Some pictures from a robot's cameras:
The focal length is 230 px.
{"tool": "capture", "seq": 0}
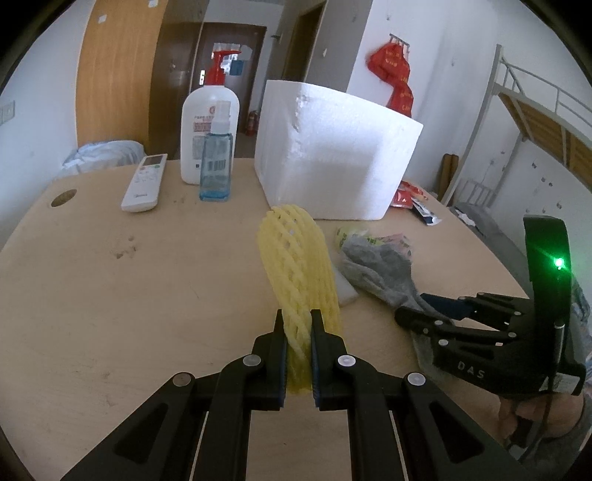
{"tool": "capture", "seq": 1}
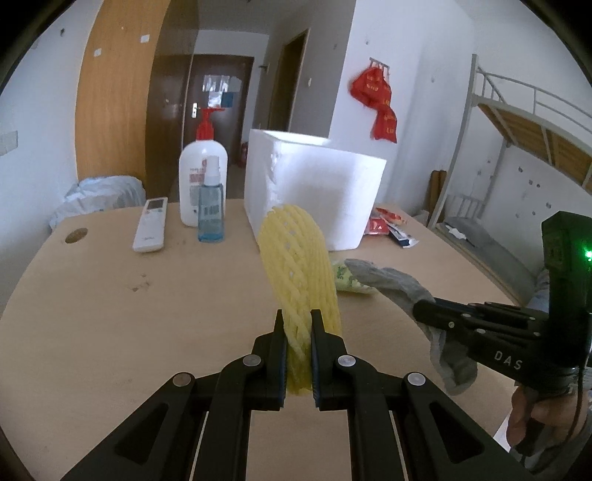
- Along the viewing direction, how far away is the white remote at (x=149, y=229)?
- 30.3 centimeters.
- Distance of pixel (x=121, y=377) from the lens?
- 13.7 centimeters.
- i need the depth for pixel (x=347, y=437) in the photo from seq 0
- 11.0 centimeters.
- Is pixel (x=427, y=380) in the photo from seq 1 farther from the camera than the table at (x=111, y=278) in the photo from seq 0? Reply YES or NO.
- NO.
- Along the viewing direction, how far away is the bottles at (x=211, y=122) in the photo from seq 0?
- 21.9 centimeters.
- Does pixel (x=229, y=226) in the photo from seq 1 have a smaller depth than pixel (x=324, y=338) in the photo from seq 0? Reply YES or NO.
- NO.
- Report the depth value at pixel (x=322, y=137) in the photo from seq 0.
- 20.9 centimeters.
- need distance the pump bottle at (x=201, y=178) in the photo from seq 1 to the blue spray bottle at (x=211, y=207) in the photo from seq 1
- 5.6 centimeters.
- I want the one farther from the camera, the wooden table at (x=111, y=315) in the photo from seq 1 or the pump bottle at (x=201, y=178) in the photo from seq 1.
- The pump bottle.
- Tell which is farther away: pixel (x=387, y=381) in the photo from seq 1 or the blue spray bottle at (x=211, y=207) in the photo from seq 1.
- The blue spray bottle at (x=211, y=207) in the photo from seq 1.
